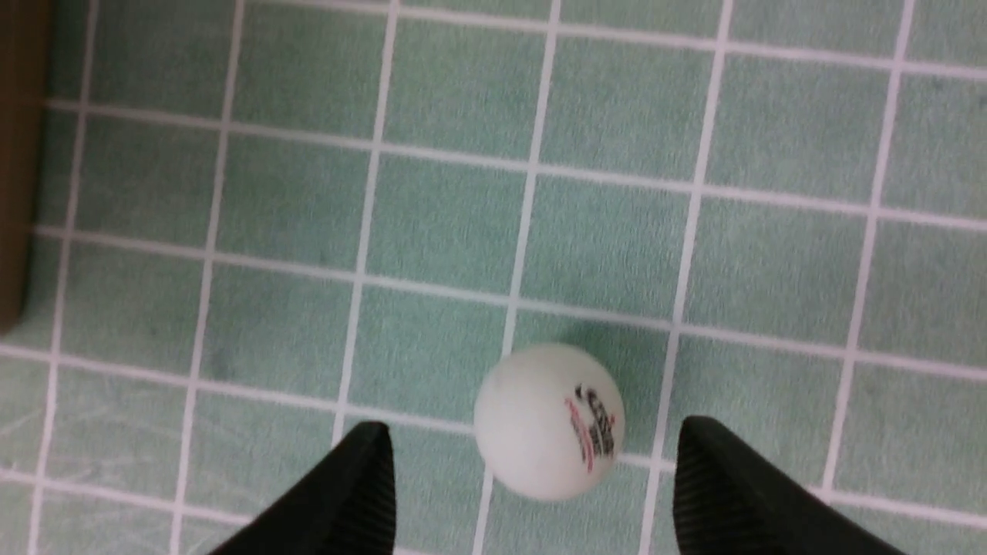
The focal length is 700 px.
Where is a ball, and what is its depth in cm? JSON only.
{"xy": [550, 420], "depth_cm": 17.3}
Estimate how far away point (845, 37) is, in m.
0.20
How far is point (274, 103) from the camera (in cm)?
22.1
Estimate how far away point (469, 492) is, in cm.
21.6
